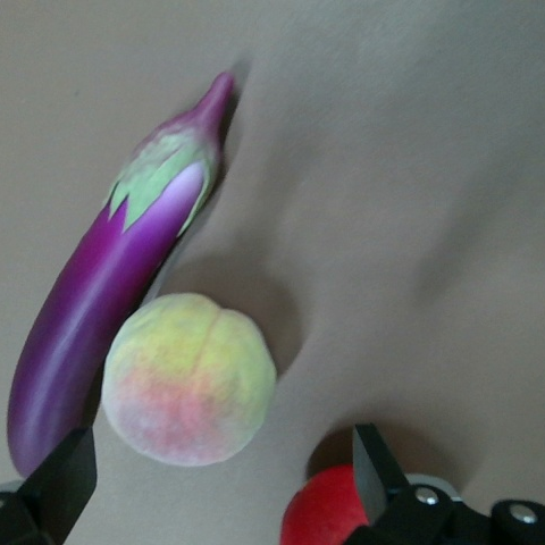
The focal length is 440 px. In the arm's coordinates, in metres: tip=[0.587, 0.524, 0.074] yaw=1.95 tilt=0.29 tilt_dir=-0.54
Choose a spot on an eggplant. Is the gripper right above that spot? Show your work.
Eggplant: pixel (162, 187)
Going straight down, the gripper lands at: (238, 407)
Offset right in the picture ≈ -0.037 m
Offset up in the picture ≈ 0.087 m
Picture right, in the arm's axes = (cos(yaw), sin(yaw)) = (cos(1.95), sin(1.95)) = (-0.370, 0.929)
Picture up, in the arm's axes = (-sin(yaw), cos(yaw)) = (-0.929, -0.370)
Move = offset right × picture right + offset up × picture up = -0.037 × (-0.370, 0.929) + 0.087 × (-0.929, -0.370) = (-0.067, -0.067) m
Goal = tip + move = (0.587, 0.524) + (-0.067, -0.067) = (0.520, 0.457) m
Length of the move = √((-0.067)² + (-0.067)²) = 0.095 m
Lined up (within 0.02 m)? 0.095 ≥ 0.02, so no
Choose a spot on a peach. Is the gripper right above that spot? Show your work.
Peach: pixel (190, 374)
Going straight down, the gripper lands at: (238, 407)
Offset right in the picture ≈ -0.019 m
Offset up in the picture ≈ 0.015 m
Picture right, in the arm's axes = (cos(yaw), sin(yaw)) = (cos(1.95), sin(1.95)) = (-0.370, 0.929)
Picture up, in the arm's axes = (-sin(yaw), cos(yaw)) = (-0.929, -0.370)
Move = offset right × picture right + offset up × picture up = -0.019 × (-0.370, 0.929) + 0.015 × (-0.929, -0.370) = (-0.007, -0.023) m
Goal = tip + move = (0.587, 0.524) + (-0.007, -0.023) = (0.580, 0.501) m
Length of the move = √((-0.007)² + (-0.023)²) = 0.024 m
Lined up (within 0.02 m)? 0.024 ≥ 0.02, so no
